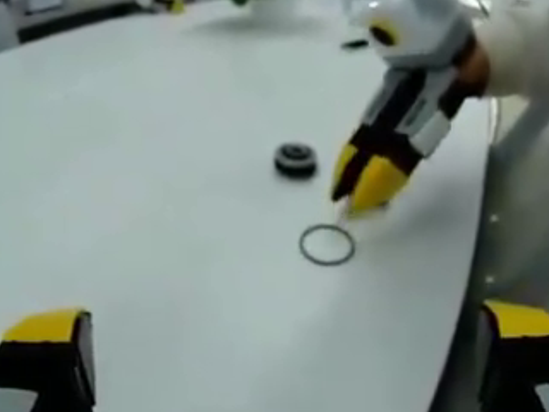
Operator: Where along the depth axis is point (455,225), counting from the camera?
[1] 462 millimetres
[2] 702 millimetres
[3] 304 millimetres
Robot: [3]
Operator: Do you think point (186,385) or point (186,126) is closer to the camera?
[1] point (186,126)
[2] point (186,385)
Robot: [2]
Operator: Tell me the distance between the camera and point (431,280).
[1] 117 millimetres
[2] 257 millimetres
Robot: [2]
Operator: Estimate depth: point (273,383).
[1] 101 millimetres
[2] 376 millimetres
[3] 195 millimetres
[4] 52 millimetres
Robot: [3]
Operator: How far does point (536,237) lie from the point of view of this shot?
[1] 900 millimetres
[2] 264 millimetres
[3] 488 millimetres
Robot: [2]
Operator: How far from the camera would you say point (14,96) is?
[1] 505 millimetres
[2] 342 millimetres
Robot: [1]
Operator: Roughly how far is point (273,383) from point (431,280) in the actual scene?
[1] 253 millimetres
[2] 141 millimetres
Robot: [2]
